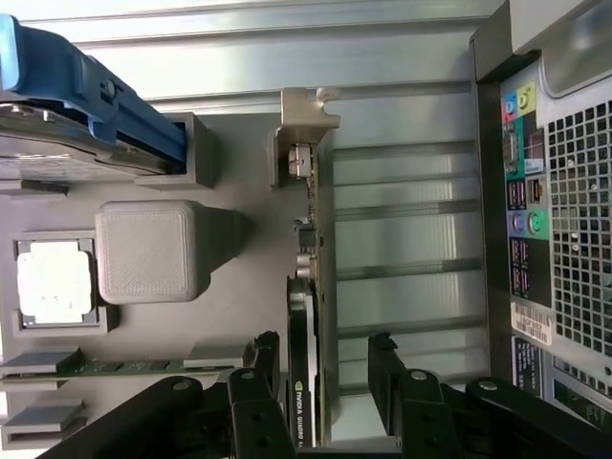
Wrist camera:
How far is the grey holder tray seen at (238, 172) from me, looking through this camera? A rough figure will do.
24 cm
Is the gpu seen at (313, 258) less than 40 cm out from the lens? True or false?
True
Is pixel (122, 134) nearer to the camera than pixel (128, 374), or the other way round?
Pixel (122, 134)
